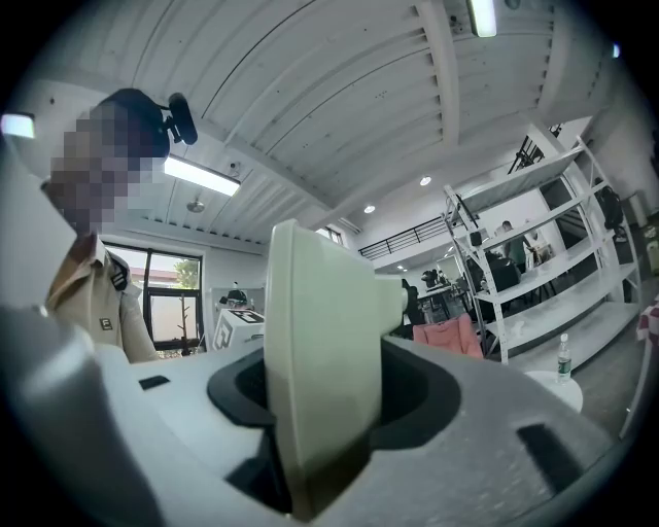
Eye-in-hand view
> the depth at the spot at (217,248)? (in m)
2.49 m
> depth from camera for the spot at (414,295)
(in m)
2.04 m
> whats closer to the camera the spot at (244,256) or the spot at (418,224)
the spot at (244,256)
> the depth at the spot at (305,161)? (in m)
1.62 m
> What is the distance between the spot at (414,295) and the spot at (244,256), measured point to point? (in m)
3.12 m
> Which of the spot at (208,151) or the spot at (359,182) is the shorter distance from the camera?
the spot at (208,151)
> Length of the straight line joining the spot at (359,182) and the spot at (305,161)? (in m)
0.91 m
